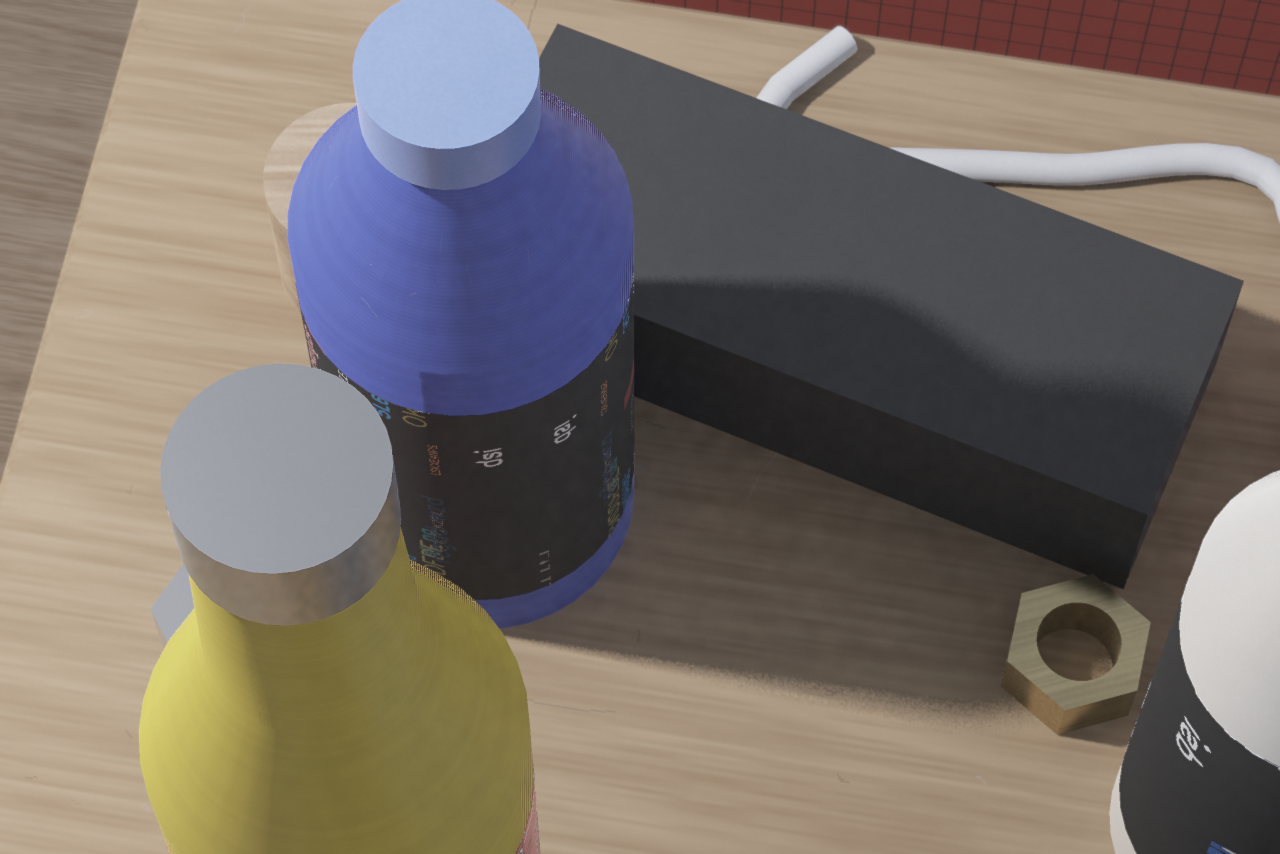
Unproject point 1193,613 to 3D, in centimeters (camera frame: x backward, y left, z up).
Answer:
(-56.0, -9.1, -3.1)

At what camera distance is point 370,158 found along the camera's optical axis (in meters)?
0.56

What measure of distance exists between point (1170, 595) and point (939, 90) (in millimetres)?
126

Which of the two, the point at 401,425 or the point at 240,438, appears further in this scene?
the point at 401,425

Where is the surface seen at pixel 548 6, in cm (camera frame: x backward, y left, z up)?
(-74.2, 2.0, 9.2)

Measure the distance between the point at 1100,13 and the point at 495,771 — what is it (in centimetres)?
83.3

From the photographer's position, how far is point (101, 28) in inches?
59.55

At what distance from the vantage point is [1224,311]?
2.192ft

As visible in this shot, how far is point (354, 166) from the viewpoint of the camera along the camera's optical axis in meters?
0.57

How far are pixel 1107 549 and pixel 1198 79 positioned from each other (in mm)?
682

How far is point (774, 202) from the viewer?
0.68 metres

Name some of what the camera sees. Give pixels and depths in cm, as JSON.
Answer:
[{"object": "nut", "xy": [1090, 617], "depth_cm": 67.0}]

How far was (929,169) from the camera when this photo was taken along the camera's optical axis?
2.239 ft

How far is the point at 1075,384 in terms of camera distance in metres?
0.66

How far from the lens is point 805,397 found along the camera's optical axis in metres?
0.67

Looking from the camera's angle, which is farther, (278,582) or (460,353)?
(460,353)

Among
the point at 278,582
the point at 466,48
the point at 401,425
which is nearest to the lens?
the point at 278,582

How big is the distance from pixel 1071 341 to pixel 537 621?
0.12 metres
